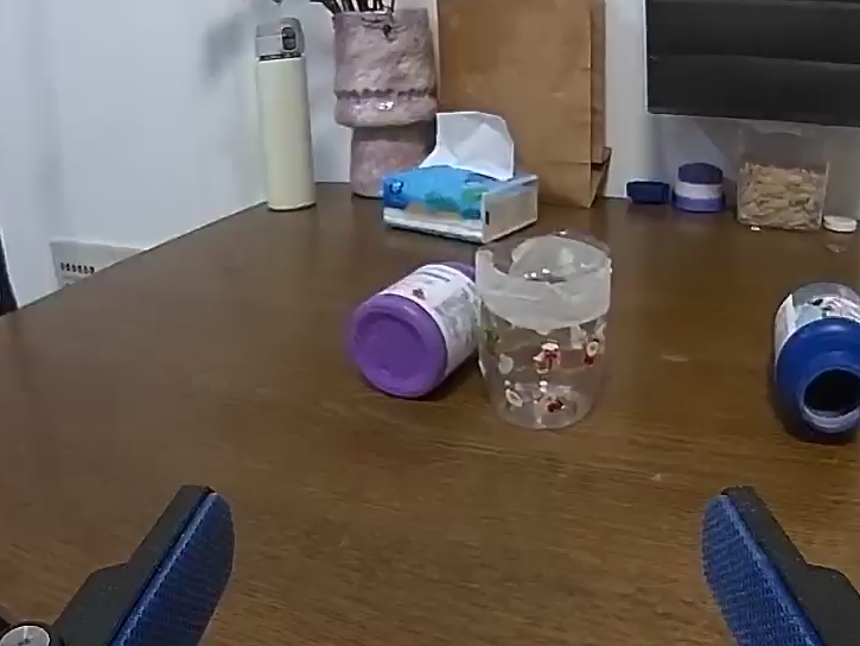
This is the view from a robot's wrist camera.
Prompt: Robot gripper fingers open to 6 in: is the cup too wide to fit between them? Return JSON.
Response: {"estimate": false}

Prompt: Measured from the camera's view, what's the offset of the cup at 541,295 from the purple bottle at 416,327 in left/right, up/down and forward/back? In inches, please. Positive means right and up and forward. Return JSON.
Response: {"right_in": 2.5, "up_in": 0.7, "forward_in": -2.0}

